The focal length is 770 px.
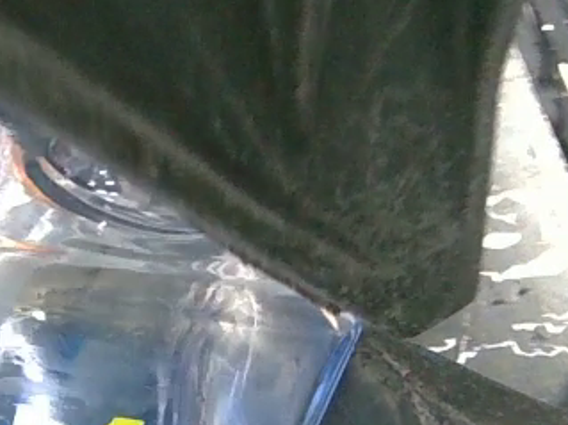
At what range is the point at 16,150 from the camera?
0.09 m

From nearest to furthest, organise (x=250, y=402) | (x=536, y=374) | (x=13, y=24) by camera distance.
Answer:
(x=13, y=24), (x=250, y=402), (x=536, y=374)

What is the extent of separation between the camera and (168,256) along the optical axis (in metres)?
0.09

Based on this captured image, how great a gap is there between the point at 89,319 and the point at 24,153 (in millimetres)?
23

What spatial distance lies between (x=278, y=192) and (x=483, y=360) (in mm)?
299

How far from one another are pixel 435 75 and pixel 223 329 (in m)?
0.04

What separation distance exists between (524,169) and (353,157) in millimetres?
304

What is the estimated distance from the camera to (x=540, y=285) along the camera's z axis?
0.35m

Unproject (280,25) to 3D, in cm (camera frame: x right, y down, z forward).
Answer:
(0.0, -1.4, 5.9)

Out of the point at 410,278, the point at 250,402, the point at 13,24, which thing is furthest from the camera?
the point at 250,402

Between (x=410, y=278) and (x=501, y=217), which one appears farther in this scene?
(x=501, y=217)

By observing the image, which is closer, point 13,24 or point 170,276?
point 13,24

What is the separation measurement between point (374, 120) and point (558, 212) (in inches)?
11.87

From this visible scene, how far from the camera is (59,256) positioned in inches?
3.47

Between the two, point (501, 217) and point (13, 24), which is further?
point (501, 217)

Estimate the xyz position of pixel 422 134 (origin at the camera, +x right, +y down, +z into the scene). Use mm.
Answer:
(12, -7, 73)

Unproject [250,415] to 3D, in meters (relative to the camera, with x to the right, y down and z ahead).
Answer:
(-0.005, 0.027, 0.105)

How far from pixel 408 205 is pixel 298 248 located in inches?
0.48

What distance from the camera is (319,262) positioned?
0.233 feet

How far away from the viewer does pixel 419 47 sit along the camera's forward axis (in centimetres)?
7.0

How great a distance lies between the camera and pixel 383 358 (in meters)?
0.10

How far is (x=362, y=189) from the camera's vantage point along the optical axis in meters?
0.07

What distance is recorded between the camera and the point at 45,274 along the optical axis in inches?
3.46
